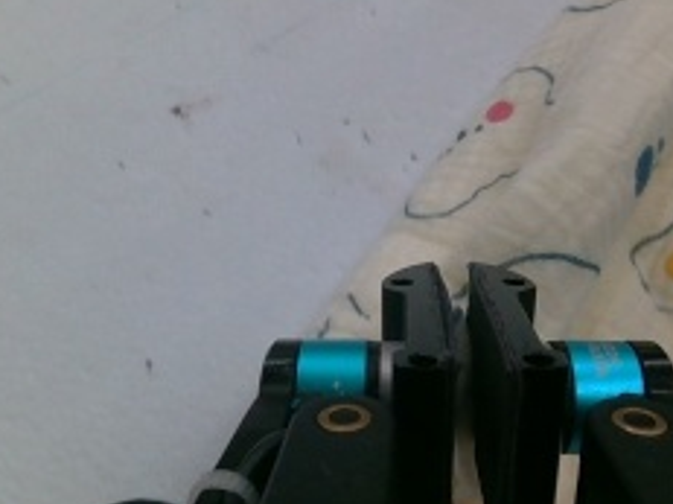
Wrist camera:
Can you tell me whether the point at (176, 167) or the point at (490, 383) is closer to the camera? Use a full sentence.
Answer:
Of the point at (490, 383) and the point at (176, 167), the one nearer the lens is the point at (490, 383).
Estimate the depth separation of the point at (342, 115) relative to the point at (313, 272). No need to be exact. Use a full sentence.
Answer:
From the camera, the point at (342, 115) is more distant than the point at (313, 272) by 0.04 meters.
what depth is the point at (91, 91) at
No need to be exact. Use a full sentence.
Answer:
The camera sees the point at (91, 91) at a depth of 0.21 meters.
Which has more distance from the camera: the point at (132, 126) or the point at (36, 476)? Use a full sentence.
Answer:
Comparing how far the point at (36, 476) and the point at (132, 126) are from the camera, the farther is the point at (132, 126).
